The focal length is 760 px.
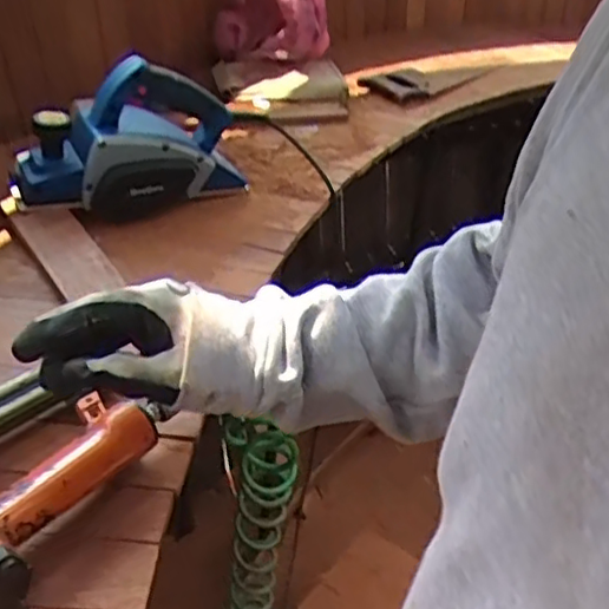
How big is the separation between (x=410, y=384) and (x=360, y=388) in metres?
0.039

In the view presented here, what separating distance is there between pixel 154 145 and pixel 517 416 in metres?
0.718

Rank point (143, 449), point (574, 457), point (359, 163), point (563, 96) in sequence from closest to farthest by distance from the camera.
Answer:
point (574, 457)
point (563, 96)
point (143, 449)
point (359, 163)

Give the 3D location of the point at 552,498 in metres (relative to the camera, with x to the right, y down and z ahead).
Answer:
(0.080, 0.062, 0.241)

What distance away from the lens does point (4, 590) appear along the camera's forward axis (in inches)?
17.73

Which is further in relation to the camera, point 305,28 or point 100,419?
point 305,28

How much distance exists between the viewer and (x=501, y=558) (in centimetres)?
26.9

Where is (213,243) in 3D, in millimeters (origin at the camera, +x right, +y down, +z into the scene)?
(-106, -70, 877)

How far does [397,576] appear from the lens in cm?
135.9

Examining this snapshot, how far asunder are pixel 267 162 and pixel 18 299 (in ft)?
1.362

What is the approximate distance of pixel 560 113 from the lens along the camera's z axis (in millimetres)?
326

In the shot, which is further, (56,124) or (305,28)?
(305,28)

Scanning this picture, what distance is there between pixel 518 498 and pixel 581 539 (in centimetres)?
3.2

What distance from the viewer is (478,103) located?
1.402m

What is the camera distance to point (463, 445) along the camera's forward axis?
1.001 ft

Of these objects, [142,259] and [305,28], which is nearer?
[142,259]

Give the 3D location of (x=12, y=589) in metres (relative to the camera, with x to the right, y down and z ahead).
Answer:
(-0.175, 0.170, 0.456)

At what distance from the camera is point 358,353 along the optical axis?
1.577ft

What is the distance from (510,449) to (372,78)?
1.209 m

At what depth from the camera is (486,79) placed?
4.725ft

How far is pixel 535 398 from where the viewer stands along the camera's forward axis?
256 mm

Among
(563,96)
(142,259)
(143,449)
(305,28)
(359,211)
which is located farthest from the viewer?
(359,211)

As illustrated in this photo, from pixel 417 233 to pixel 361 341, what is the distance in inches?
63.29
